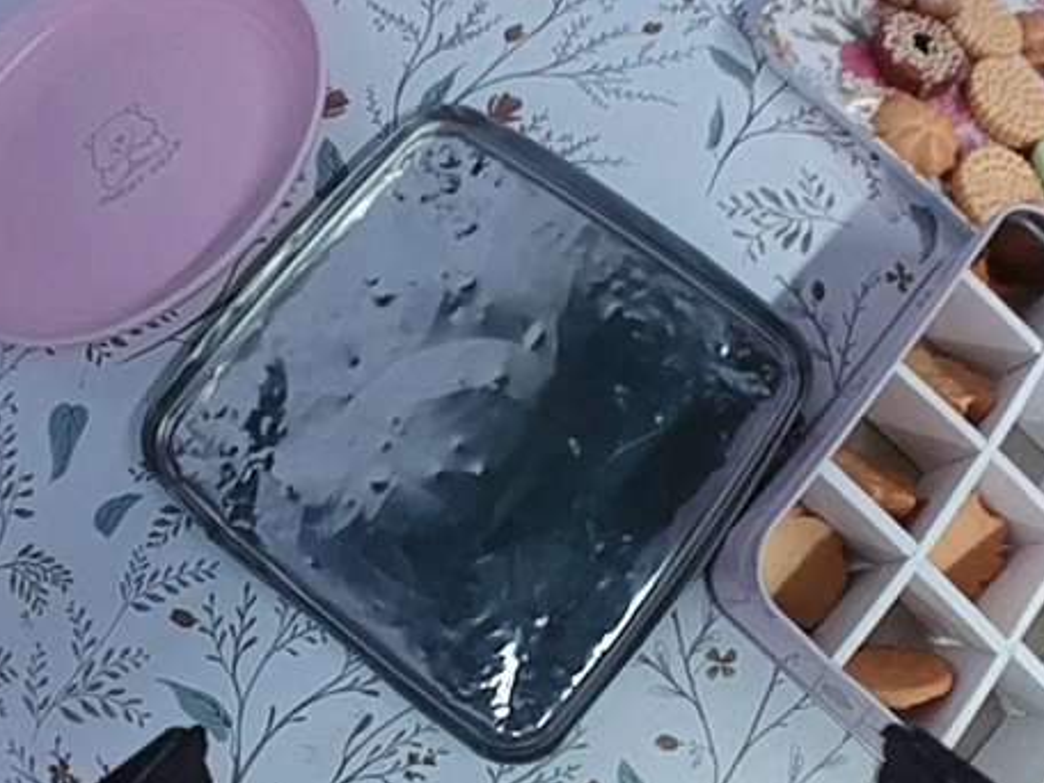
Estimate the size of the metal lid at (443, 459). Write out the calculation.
Real size: about 18.6 cm
Opposite edges: (318, 615), (643, 215)
Size in pixels = sqrt((643 - 318)^2 + (615 - 215)^2) = 515 px
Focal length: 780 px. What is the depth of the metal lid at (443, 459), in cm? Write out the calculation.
Distance = focal length * real size / size in pixels = 780 * 18.6 / 515 = 28.2 cm
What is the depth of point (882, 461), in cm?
26.6
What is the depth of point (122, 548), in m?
0.255
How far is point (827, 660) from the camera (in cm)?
19.9
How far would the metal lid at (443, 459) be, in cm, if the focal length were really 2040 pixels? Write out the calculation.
Distance = focal length * real size / size in pixels = 2040 * 18.6 / 515 = 73.7 cm
